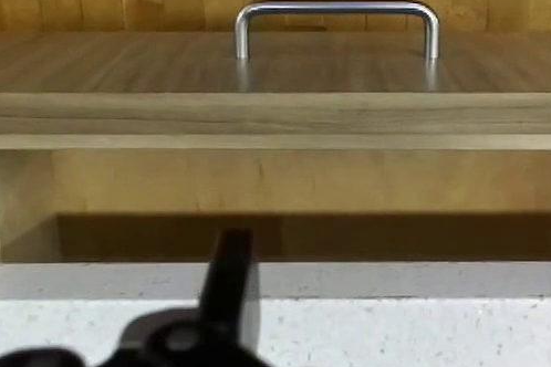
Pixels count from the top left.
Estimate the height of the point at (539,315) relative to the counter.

Around 0.0 cm.

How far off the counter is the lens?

Around 30.9 cm.

